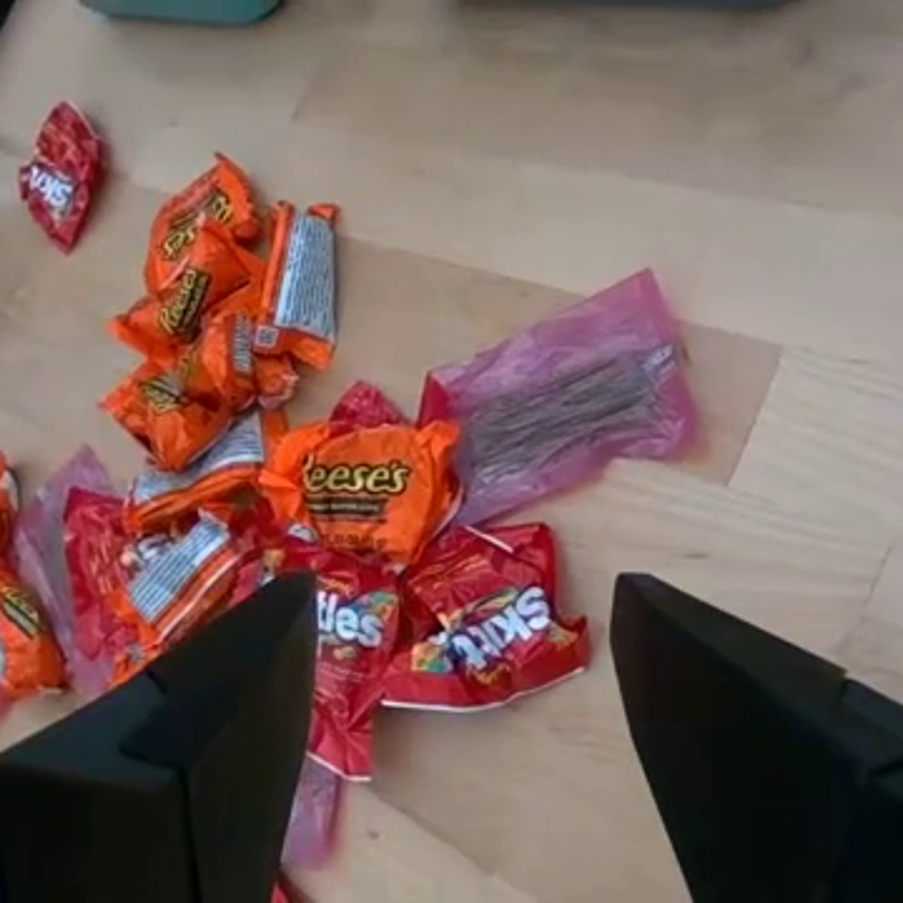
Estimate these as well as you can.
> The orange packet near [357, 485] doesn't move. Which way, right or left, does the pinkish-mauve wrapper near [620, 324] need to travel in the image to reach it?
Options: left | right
left
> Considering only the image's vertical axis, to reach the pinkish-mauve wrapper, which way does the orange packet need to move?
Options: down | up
up
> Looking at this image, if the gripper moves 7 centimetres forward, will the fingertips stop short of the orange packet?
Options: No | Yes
Yes
